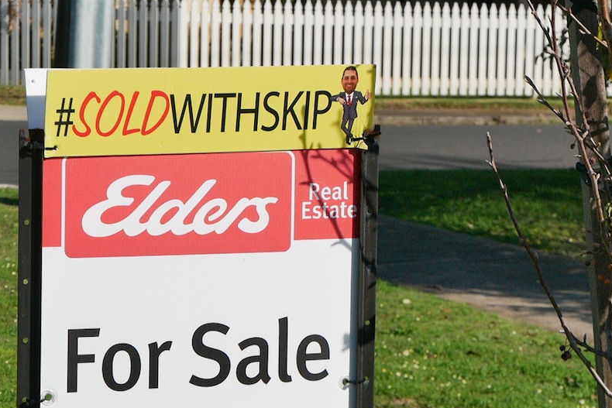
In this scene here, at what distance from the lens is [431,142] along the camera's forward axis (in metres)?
29.3

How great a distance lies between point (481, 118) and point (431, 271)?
18422mm

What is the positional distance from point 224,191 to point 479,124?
28166mm

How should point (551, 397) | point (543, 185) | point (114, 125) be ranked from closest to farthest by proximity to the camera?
point (114, 125) < point (551, 397) < point (543, 185)

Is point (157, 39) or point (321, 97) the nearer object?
point (321, 97)

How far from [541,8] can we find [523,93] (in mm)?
3348

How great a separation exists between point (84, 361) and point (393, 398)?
4.79 metres

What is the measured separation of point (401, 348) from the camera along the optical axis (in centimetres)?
1196

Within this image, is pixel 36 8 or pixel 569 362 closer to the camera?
pixel 569 362

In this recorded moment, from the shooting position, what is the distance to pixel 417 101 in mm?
36598

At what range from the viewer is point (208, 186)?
5.95m

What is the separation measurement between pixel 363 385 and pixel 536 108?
30.3 m

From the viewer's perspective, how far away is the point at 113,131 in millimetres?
5743

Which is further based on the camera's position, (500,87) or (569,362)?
(500,87)

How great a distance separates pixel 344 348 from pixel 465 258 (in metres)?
10.4

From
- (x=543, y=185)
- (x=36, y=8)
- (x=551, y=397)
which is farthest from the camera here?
(x=36, y=8)

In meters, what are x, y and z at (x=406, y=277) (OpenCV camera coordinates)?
(0.74, 0.54, 15.40)

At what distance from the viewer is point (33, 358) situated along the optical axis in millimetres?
5726

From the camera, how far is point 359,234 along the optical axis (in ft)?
20.5

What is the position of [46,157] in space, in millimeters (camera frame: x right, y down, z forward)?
(-702, -126, 5645)

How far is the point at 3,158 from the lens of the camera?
77.6 feet

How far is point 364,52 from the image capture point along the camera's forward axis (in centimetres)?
3804

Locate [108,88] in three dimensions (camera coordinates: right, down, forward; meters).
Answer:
(-0.54, -0.31, 5.67)
